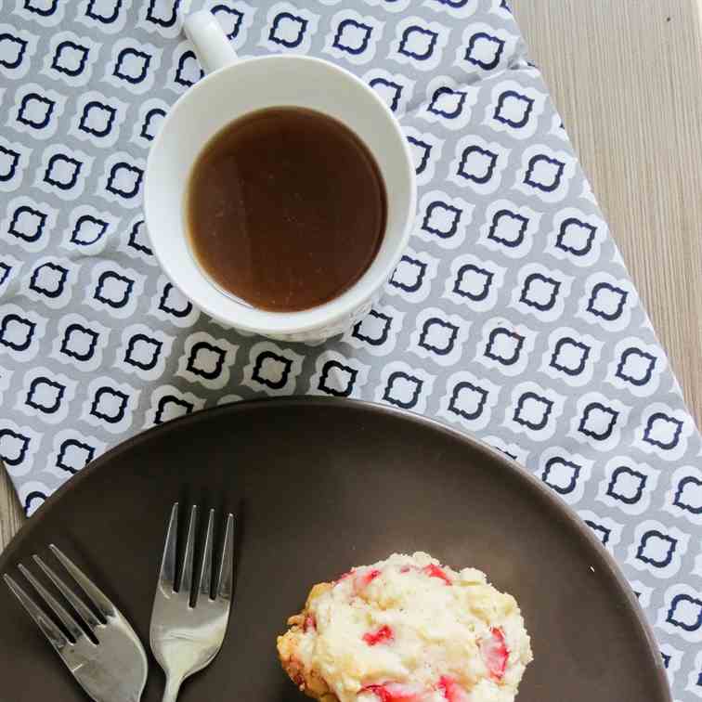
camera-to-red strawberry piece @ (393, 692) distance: 19.6 inches.
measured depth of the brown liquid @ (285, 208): 20.8 inches.
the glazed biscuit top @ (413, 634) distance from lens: 19.8 inches.
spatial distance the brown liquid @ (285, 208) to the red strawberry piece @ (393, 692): 6.5 inches.
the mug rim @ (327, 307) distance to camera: 20.5 inches.
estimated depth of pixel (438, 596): 20.1 inches.
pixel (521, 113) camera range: 22.4 inches.
